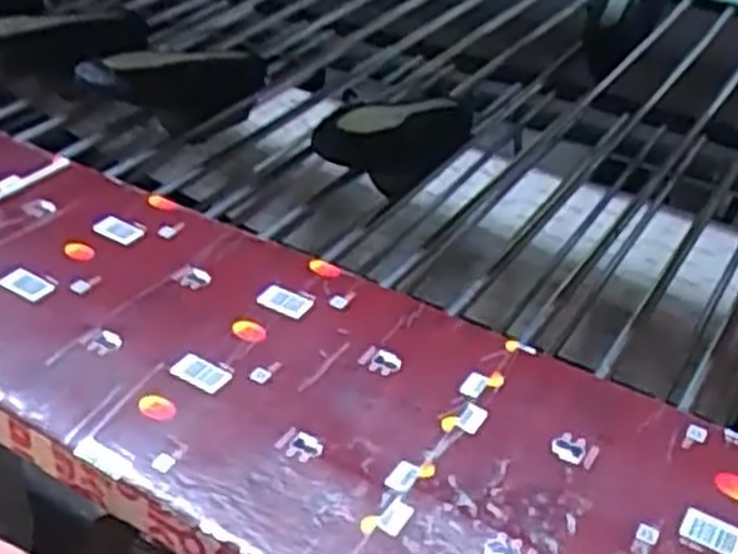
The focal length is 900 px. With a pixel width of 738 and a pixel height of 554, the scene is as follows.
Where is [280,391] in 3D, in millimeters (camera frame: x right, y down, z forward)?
(-60, 78, 615)

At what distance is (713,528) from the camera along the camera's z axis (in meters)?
0.52

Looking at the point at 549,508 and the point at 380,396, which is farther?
the point at 380,396

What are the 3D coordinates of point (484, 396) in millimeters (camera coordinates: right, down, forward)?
(78, 81, 605)

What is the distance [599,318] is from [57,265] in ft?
2.94

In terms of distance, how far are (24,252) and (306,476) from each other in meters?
0.34

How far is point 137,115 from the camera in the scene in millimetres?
965

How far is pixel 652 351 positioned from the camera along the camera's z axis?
1.39 metres

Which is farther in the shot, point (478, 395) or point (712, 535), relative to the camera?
point (478, 395)

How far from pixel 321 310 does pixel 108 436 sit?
7.20 inches

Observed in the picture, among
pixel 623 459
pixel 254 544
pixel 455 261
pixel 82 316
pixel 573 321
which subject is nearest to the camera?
pixel 254 544

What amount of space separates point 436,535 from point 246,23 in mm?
1483

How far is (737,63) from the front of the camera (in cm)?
132.8

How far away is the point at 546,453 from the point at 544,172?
118.0 cm

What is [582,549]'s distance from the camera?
20.18 inches

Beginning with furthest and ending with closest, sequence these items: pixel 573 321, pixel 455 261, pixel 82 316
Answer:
pixel 455 261 > pixel 573 321 > pixel 82 316

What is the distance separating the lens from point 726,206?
163.7 centimetres

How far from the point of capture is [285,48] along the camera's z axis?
1886 millimetres

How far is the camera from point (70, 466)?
0.58 metres

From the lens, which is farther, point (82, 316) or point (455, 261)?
point (455, 261)

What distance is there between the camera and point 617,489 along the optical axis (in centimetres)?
54.9

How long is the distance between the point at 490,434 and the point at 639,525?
110mm

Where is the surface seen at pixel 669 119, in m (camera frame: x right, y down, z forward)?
(0.506, -0.265, 1.502)
